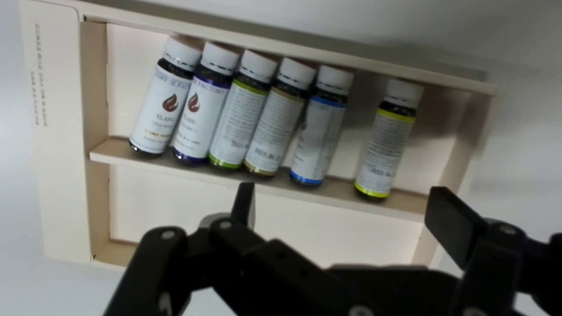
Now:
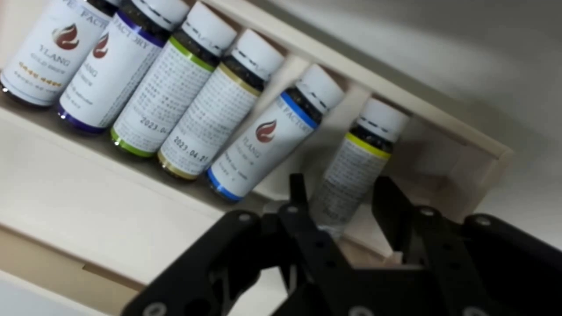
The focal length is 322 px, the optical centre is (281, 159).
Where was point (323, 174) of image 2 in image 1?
[366, 143]
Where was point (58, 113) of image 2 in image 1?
[176, 154]
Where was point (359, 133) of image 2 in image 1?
[386, 107]
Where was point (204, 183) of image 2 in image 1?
[283, 175]
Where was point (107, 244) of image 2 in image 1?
hidden
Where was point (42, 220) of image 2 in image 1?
hidden
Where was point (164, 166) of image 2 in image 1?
[251, 170]
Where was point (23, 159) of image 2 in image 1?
[151, 194]
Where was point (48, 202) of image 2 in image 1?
[174, 219]
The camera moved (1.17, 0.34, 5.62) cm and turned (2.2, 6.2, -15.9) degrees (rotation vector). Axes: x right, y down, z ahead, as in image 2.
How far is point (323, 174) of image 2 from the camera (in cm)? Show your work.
Match in image 1: (366, 143)
Lens distortion: small
Corrected for the turn = (366, 143) rotated by (-2.2, -6.2, 15.9) degrees = (329, 174)
Parallax in x = 329 - 323 = 6 px, too small to triangulate
Estimated depth ≈ 16.5 cm
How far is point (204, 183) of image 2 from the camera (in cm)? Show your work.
Match in image 1: (283, 175)
Lens distortion: small
Corrected for the turn = (283, 175) rotated by (-2.2, -6.2, 15.9) degrees = (242, 183)
Parallax in x = 242 - 204 = 38 px
Pixels from centre = 242 - 281 = -39 px
Depth = (focal length · move right - pixels from centre · move ahead) / parallax = (322 · 1.17 - (-39) · 5.62) / 38 = (376.74 - (-219.18)) / 38 = 595.92 / 38 = 15.7 cm
